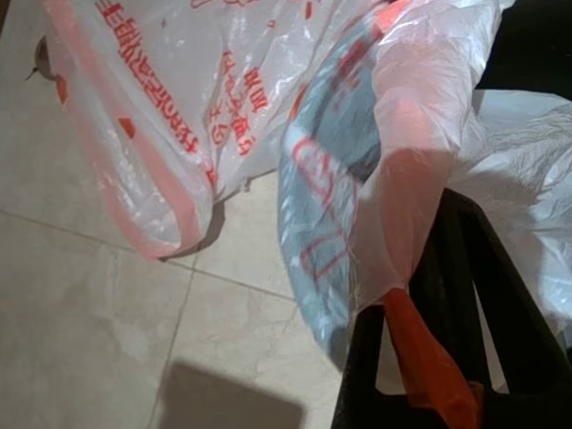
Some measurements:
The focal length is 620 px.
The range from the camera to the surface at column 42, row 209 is 70.0cm.
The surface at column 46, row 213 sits 69.9cm from the camera.
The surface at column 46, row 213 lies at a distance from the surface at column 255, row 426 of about 31.8cm.
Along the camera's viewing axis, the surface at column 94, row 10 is 67.8cm out.
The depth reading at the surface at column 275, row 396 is 60.5cm.
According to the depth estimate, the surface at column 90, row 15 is 68.0cm from the camera.
